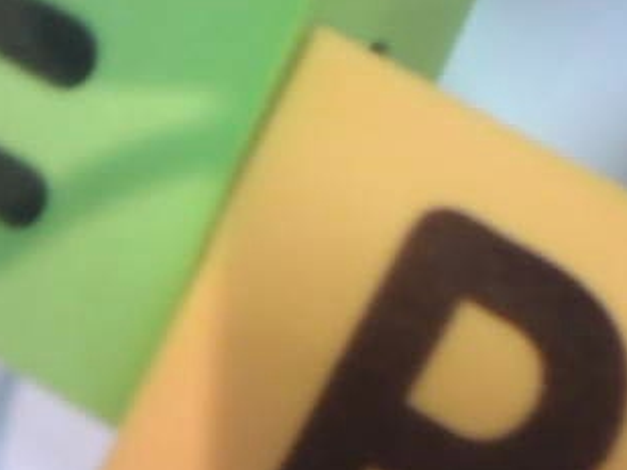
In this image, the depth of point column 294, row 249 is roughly 0.073 m.
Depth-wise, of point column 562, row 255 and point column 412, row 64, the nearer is point column 562, row 255.
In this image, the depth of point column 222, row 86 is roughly 0.075 m.
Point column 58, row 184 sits 0.081 m from the camera.
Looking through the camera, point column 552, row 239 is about 0.066 m away.
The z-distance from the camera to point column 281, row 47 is 0.074 m.
